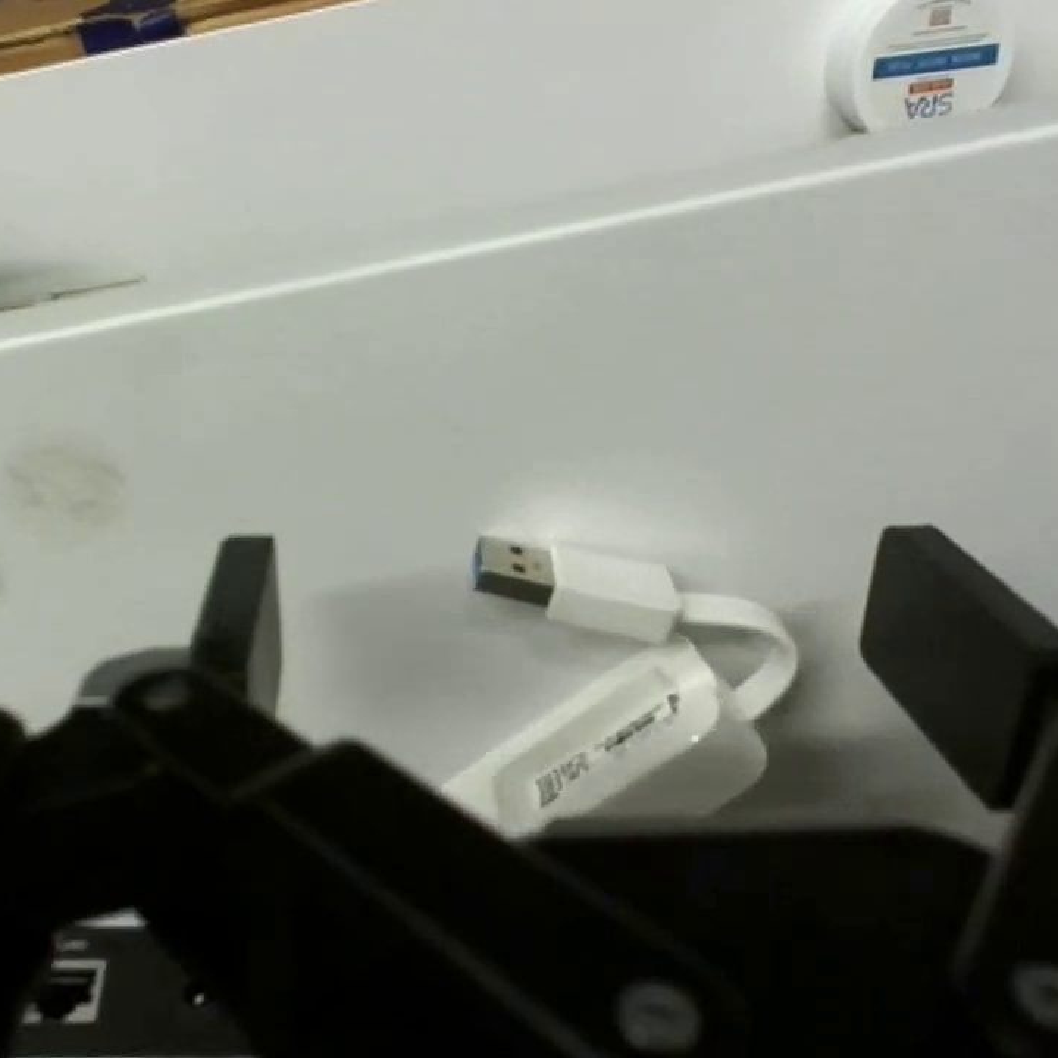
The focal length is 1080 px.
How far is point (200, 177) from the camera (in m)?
0.45
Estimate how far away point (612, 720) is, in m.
0.19
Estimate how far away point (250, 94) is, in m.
0.44
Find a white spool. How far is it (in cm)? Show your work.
Position in the image: (922, 53)
Opposite edges: (828, 65), (1010, 65)
Size in pixels = 1010 - 828 = 182 px
Physical size ≈ 7.1 cm
Distance = focal length · physical size / size in pixels = 1080 · 7.1 / 182 = 42.1 cm
